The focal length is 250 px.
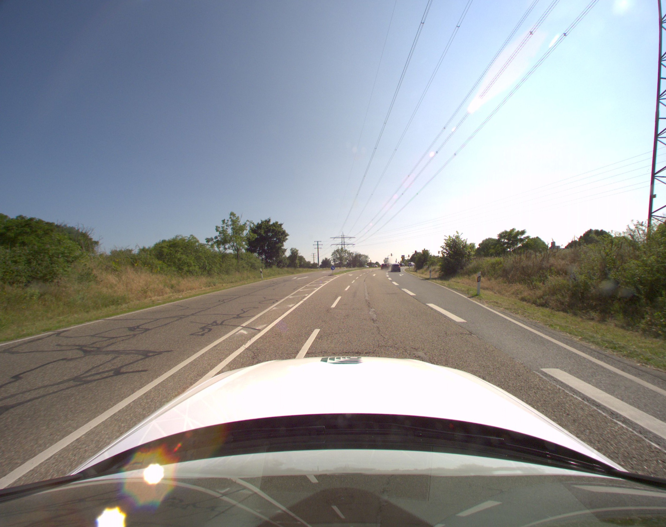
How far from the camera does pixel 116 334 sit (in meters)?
5.63

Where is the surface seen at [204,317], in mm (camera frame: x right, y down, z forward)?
(-3966, 1623, 7424)

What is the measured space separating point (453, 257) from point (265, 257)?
92.2 feet

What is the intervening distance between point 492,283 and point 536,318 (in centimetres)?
923

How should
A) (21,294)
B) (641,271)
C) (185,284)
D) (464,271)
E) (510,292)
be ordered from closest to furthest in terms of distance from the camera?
(641,271), (21,294), (510,292), (185,284), (464,271)

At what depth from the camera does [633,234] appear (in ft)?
28.9

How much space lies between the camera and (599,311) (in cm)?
745

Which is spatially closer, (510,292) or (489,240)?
(510,292)

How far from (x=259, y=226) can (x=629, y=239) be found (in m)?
37.6

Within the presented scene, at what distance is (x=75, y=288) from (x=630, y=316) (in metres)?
18.5

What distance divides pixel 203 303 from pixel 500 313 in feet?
35.5

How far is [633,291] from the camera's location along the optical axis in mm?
7184

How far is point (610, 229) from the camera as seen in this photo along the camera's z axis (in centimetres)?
931

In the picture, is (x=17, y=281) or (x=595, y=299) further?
(x=17, y=281)

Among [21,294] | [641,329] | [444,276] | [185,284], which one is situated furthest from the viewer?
[444,276]

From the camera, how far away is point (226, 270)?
24693mm

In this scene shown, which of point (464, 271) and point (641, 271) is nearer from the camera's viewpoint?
point (641, 271)

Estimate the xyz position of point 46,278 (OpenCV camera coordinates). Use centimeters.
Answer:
(-1117, 60, 954)

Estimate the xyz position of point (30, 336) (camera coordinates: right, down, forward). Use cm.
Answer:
(-695, 166, 563)

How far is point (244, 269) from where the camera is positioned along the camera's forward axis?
95.3 feet

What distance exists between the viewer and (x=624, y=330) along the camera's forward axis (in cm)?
560

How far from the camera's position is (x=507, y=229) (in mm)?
71907

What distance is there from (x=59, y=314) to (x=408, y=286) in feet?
53.5
